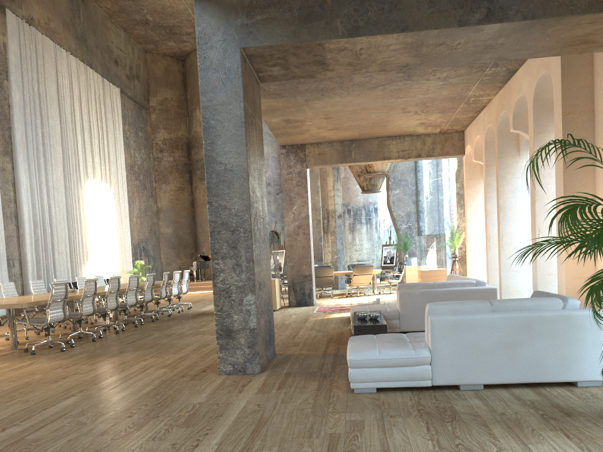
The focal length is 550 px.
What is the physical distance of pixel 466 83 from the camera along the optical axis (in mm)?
9422

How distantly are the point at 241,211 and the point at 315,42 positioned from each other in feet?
5.91

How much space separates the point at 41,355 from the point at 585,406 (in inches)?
269

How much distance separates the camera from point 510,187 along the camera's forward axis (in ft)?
33.3

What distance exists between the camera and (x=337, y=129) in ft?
40.0

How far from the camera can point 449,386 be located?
458 centimetres

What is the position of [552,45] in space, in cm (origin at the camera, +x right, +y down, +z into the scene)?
(266, -189, 619)

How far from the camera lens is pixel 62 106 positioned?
1908 centimetres

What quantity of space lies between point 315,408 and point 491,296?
436cm

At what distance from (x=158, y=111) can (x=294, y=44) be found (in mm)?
23884

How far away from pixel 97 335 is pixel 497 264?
7.74m

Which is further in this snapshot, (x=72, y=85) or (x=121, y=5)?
(x=121, y=5)

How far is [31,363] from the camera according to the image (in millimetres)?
6944

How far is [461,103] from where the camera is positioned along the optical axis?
1065 cm

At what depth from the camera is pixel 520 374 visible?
440 centimetres

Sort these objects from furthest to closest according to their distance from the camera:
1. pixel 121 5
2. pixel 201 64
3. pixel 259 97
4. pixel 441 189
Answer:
pixel 441 189 → pixel 121 5 → pixel 259 97 → pixel 201 64

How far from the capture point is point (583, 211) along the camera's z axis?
12.0ft

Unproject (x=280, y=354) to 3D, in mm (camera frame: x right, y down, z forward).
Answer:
(-261, 1567, 6617)

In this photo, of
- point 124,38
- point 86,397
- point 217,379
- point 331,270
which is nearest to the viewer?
point 86,397

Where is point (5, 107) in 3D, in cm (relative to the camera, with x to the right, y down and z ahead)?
(-838, -330, 1618)

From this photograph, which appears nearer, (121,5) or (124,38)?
(121,5)

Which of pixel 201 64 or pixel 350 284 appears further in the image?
pixel 350 284

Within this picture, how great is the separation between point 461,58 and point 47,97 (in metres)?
15.5
